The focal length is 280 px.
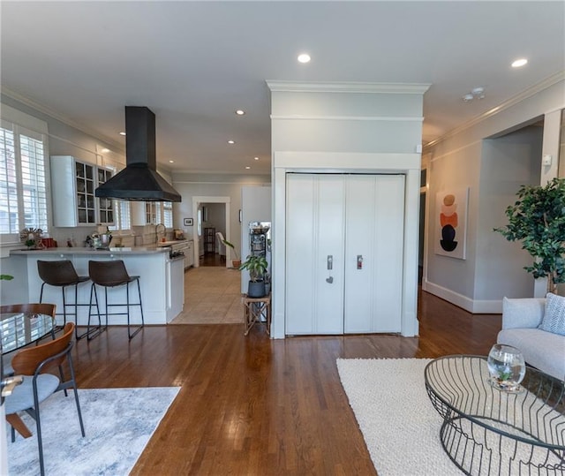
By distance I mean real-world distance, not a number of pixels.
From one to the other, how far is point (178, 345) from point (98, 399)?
108 cm

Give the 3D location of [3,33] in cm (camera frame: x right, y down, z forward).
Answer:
(-245, -180, 243)

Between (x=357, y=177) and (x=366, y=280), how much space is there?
1.33 metres

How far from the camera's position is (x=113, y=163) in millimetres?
5840

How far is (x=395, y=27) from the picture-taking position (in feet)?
7.74

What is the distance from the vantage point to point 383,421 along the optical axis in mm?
2064

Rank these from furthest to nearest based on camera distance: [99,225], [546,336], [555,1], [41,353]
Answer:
[99,225]
[546,336]
[555,1]
[41,353]

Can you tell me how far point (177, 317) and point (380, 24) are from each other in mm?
4385

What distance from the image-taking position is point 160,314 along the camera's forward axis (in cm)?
404

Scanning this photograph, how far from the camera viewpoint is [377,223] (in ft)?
11.7

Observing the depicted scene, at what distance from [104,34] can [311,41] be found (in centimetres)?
184

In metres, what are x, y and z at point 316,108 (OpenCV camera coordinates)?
(0.42, -1.60, 3.41)

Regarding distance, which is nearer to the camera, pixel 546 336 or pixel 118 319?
pixel 546 336

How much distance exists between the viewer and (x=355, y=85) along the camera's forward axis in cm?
333

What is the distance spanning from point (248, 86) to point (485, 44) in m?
2.45

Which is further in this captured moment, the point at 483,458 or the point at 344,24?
the point at 344,24

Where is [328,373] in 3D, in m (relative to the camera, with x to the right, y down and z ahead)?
(0.46, 1.34, 2.75)

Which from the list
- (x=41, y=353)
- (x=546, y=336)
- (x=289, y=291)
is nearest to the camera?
(x=41, y=353)

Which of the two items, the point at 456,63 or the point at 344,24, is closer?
the point at 344,24

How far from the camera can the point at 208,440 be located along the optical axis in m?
1.91

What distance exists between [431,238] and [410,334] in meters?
2.81

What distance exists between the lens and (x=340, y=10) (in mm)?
2154

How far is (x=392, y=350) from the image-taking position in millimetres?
3244
